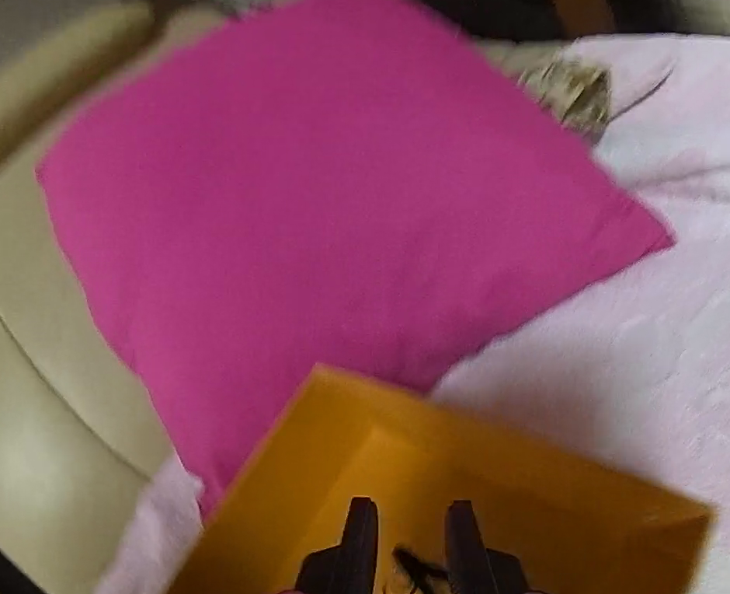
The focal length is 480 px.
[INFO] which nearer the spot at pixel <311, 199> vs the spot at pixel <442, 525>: the spot at pixel <442, 525>
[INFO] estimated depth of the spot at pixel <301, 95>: 0.302 m
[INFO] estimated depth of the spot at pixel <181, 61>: 0.328 m
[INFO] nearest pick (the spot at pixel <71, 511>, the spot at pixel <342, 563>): the spot at pixel <342, 563>
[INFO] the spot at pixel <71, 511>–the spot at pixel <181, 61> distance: 0.370 m
